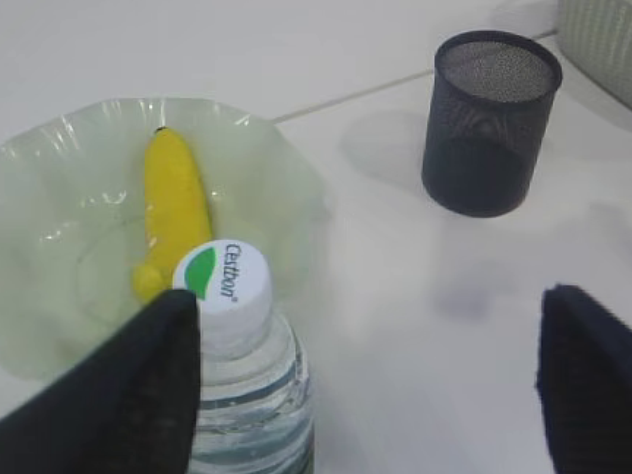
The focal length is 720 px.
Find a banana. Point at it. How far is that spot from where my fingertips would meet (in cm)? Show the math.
Where the fingertips would meet: pixel (371, 337), depth ≈ 12.0 cm
Banana: pixel (177, 227), depth ≈ 43.0 cm
Ahead = object depth − fingertip depth = 43.0 − 12.0 = 31.0 cm
Right of the fingertips ≈ -11.0 cm
Down from the fingertips ≈ 1.6 cm
Distance = √(ahead² + right² + down²) = √(31.0² + (-11.0)² + 1.6²) = 32.9 cm
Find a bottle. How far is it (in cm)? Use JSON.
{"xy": [249, 473], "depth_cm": 27.5}
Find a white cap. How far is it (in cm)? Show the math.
Pixel: (227, 274)
Opposite edges: (206, 243), (250, 339)
Size in the image = √((250 − 206)² + (339 − 243)²) = 106 px
Actual size ≈ 3.5 cm
Distance from the camera = focal length × actual size ÷ size in the image = 720 × 3.5 ÷ 106 = 23.8 cm
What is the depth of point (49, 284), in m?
0.44
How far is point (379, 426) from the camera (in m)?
0.39
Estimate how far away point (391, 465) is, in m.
0.37
